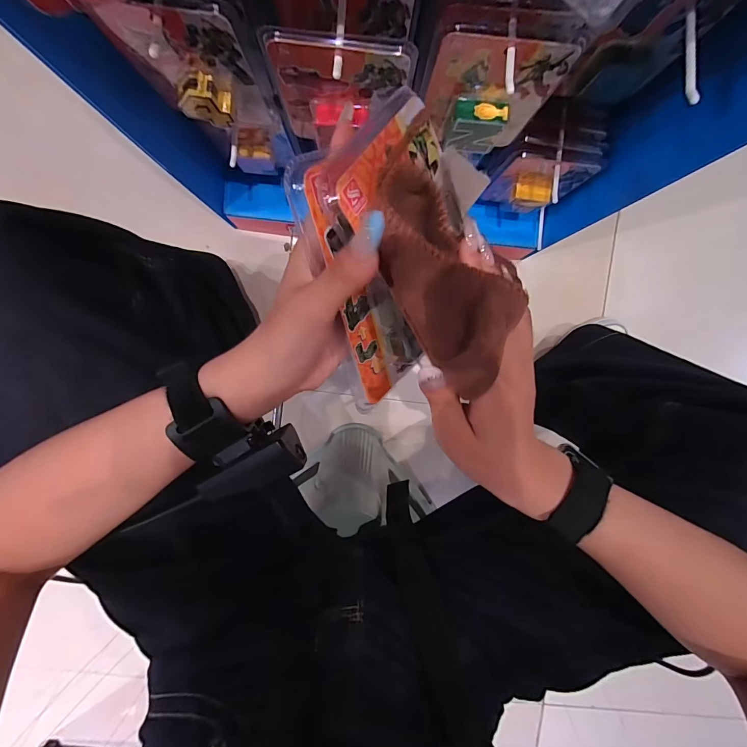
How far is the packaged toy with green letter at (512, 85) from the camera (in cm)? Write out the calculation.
Edges: (437, 54), (580, 54)
Physical size ≈ 13.1 cm
Apparent size = 580 − 437 = 143 px
Focal length ≈ 380 px
Distance from the camera = focal length × physical size ÷ apparent size = 380 × 13.1 ÷ 143 = 34.8 cm
